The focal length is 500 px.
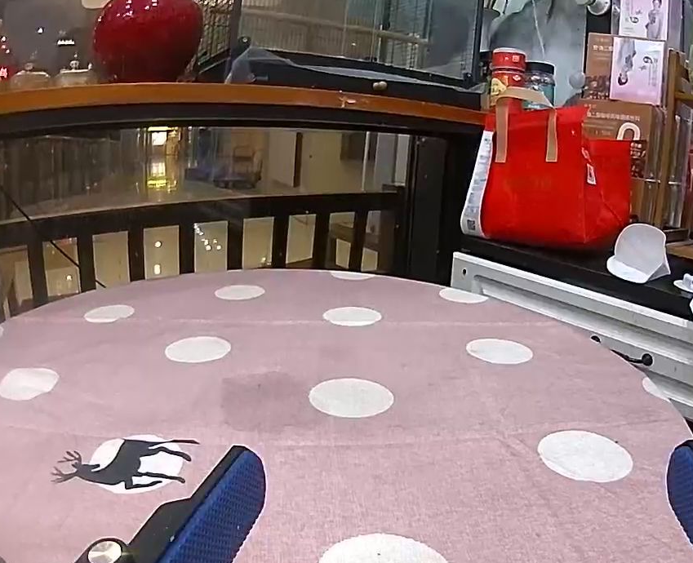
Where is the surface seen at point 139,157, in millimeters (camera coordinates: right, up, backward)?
(-568, 329, -1245)

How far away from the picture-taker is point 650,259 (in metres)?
0.665

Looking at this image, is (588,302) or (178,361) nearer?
(178,361)

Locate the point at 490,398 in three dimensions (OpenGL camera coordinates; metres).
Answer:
(0.120, -0.100, -0.407)

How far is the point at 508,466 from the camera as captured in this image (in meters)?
0.311

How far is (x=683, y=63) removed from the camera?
68.2 cm

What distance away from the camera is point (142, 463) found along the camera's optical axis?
310 mm

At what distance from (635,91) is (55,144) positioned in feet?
4.586

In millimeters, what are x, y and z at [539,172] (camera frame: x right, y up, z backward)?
(332, 197, -824)

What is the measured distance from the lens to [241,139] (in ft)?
4.481

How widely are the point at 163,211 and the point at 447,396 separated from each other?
1.039m

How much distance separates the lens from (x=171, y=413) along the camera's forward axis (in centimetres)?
37.8

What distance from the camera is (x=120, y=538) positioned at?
0.239 meters

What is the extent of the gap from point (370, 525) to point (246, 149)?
1263 millimetres

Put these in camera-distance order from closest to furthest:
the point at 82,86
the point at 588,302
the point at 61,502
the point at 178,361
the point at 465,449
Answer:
the point at 61,502 < the point at 465,449 < the point at 178,361 < the point at 82,86 < the point at 588,302

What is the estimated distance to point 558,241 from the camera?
0.805 meters

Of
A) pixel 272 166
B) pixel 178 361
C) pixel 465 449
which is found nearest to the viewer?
pixel 465 449

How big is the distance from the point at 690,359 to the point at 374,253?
3.818ft

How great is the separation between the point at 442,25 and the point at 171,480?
45.85 inches

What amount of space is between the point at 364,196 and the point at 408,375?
114.3 centimetres

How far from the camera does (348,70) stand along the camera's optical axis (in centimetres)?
85.7

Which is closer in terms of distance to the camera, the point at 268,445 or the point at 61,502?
the point at 61,502

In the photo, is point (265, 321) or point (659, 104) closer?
point (265, 321)
